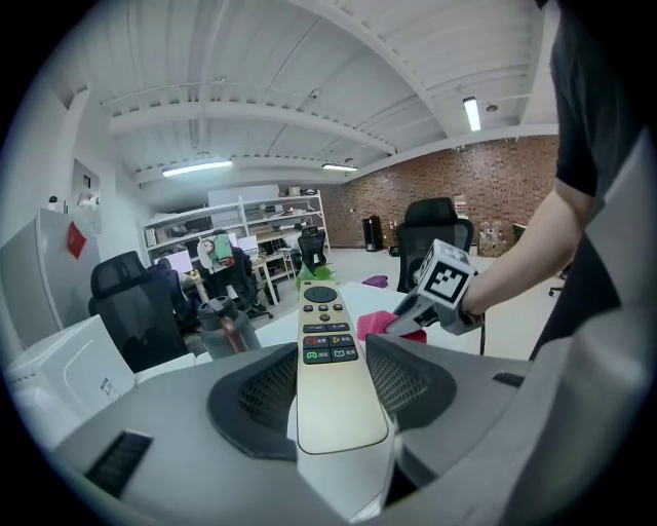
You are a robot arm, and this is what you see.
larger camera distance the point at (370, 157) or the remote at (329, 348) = The point at (370, 157)
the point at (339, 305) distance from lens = 0.13 m
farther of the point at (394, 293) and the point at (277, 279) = The point at (277, 279)
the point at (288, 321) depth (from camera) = 0.59 m
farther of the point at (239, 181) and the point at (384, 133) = The point at (239, 181)
